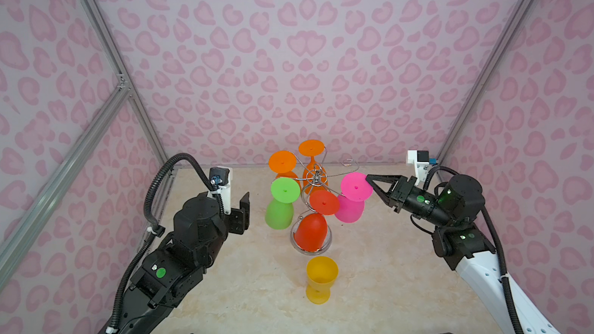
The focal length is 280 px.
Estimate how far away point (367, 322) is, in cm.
82.9
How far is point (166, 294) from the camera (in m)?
0.418
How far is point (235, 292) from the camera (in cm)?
88.6
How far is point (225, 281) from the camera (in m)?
0.909
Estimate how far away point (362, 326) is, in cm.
82.0
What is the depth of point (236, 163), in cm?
126.0
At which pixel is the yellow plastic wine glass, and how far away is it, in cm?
(322, 271), 76.8 cm
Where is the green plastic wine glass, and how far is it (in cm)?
(285, 191), 71.2 cm
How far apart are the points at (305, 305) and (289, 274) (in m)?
0.109
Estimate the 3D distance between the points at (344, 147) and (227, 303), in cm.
75.6
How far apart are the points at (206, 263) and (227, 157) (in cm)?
80.2
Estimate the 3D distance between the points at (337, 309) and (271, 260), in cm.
25.9
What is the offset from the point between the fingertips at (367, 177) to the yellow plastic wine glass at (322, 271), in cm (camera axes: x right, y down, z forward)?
-9.5, 25.0, 9.5
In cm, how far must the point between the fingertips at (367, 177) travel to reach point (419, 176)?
11.1
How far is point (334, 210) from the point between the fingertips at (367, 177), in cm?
11.3
